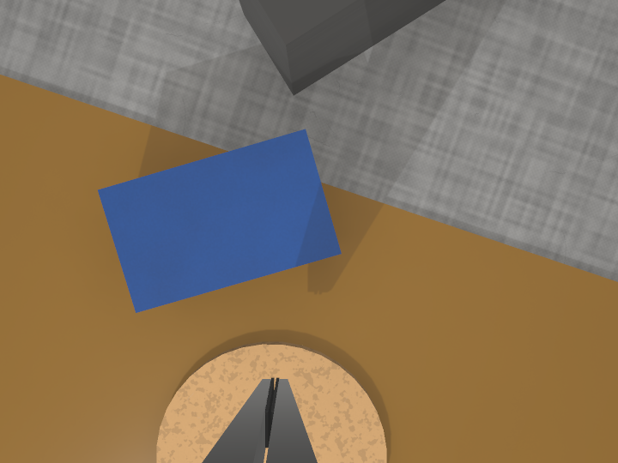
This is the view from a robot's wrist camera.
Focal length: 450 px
Input: Estimate depth: the coaster at column 316, row 391. Give it in cm. Digits only.
Output: 18.1
Input: Estimate depth: the block at column 220, row 221. Give it in cm. Digits only.
Output: 15.1
Input: Estimate depth: pixel column 584, row 144. Give it in cm. Digits only.
Output: 18.2
Input: Estimate depth: pixel column 441, row 81. Give it in cm. Digits only.
Output: 18.1
